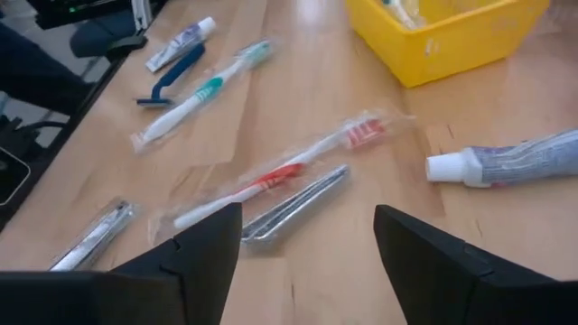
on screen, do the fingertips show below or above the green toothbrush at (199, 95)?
below

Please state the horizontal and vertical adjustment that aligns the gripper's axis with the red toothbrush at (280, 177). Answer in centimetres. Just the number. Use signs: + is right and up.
[-1.5, -2.6]

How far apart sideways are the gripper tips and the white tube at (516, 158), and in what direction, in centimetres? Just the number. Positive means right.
11.4

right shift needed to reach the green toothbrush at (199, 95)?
no

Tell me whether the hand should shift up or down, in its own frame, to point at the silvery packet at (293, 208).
down

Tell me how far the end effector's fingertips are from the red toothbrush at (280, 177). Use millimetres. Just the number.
100

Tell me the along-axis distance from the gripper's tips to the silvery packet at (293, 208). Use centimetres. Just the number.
7.1

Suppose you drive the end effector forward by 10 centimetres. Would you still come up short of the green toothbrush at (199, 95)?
yes

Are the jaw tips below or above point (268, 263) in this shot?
above

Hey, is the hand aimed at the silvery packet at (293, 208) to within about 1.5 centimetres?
no

